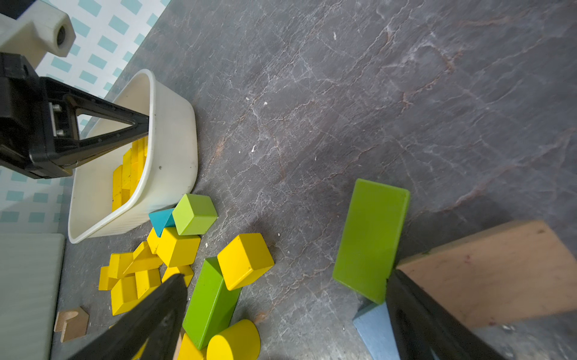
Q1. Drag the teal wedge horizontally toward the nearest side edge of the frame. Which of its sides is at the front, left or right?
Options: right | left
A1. left

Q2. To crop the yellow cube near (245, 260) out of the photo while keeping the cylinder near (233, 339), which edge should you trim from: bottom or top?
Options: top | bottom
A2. top

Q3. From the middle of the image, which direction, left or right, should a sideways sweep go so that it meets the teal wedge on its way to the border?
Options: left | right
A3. left

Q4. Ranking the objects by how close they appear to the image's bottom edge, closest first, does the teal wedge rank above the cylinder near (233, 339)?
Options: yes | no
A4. no

